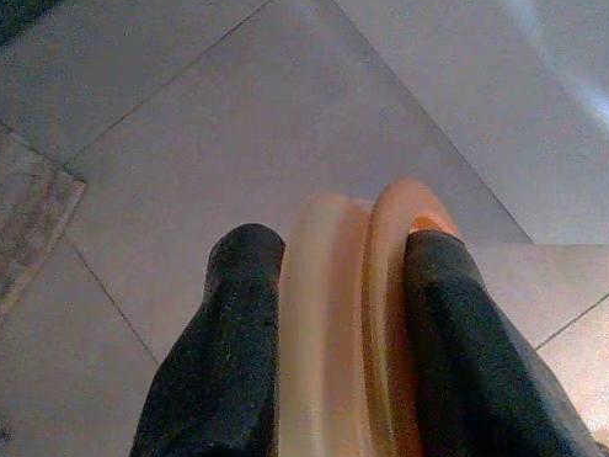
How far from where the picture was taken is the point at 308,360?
3.00 inches

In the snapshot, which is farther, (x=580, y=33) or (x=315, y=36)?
(x=315, y=36)

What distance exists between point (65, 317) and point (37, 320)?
4.3 cm

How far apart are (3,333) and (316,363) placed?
78.7 centimetres

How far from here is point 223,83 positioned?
0.698 metres

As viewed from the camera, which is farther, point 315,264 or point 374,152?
point 374,152

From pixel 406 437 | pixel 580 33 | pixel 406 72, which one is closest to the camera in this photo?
pixel 406 437

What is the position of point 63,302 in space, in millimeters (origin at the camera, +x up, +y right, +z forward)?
(-105, -344, 711)

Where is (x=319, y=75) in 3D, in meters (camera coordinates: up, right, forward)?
(0.208, 0.019, 0.682)

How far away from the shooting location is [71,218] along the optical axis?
0.715 meters

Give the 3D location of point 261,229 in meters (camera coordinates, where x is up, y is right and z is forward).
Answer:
(0.000, -0.008, 0.096)

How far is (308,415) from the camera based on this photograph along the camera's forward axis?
0.073 metres

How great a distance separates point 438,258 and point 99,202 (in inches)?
27.79

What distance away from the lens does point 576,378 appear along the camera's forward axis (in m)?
0.642

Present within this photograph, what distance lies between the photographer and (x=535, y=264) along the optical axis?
0.651 m

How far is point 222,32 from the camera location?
0.700 meters

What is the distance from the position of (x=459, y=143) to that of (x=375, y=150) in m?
0.107

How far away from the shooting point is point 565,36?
0.311 m

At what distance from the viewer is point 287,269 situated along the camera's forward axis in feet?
0.292

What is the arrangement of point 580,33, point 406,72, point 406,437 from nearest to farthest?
point 406,437, point 580,33, point 406,72

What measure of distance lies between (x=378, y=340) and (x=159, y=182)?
67.0cm

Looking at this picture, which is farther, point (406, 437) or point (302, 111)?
point (302, 111)

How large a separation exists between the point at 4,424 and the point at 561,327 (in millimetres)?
781
